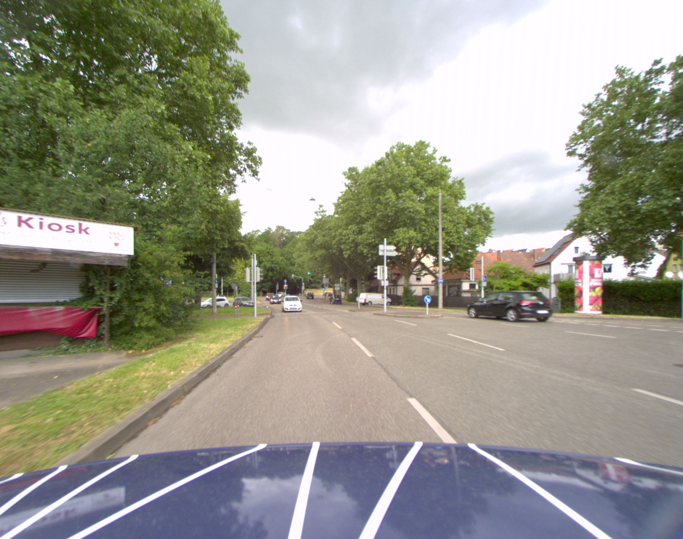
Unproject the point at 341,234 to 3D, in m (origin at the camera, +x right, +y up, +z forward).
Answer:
(-0.17, 4.23, 38.18)

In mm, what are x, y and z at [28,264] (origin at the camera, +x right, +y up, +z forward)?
(-5527, 91, 4912)

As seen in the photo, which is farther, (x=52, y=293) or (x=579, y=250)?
(x=579, y=250)

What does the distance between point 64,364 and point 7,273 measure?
2.24 metres

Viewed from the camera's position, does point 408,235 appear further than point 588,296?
Yes

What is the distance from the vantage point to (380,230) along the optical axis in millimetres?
34889

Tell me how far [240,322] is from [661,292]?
112 ft

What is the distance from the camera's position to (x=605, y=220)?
19.7 m

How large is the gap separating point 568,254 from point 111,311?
55.1 metres

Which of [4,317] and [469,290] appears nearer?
[4,317]

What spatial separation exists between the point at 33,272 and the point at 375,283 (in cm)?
6052

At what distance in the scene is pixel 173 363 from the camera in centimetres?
619

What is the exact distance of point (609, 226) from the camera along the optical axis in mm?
20268

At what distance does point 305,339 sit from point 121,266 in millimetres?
6178

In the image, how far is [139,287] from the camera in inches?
297

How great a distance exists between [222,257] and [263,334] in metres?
19.2

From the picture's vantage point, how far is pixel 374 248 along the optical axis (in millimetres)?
35310

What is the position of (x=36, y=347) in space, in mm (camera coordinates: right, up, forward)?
(-6684, -1693, 5979)

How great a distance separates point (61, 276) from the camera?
646cm

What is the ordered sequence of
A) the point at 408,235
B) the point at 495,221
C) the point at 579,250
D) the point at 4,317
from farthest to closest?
the point at 579,250 → the point at 495,221 → the point at 408,235 → the point at 4,317

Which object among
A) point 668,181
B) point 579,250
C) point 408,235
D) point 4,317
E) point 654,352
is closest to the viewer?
point 4,317

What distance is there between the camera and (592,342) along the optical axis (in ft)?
29.8

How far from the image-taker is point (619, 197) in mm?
20766
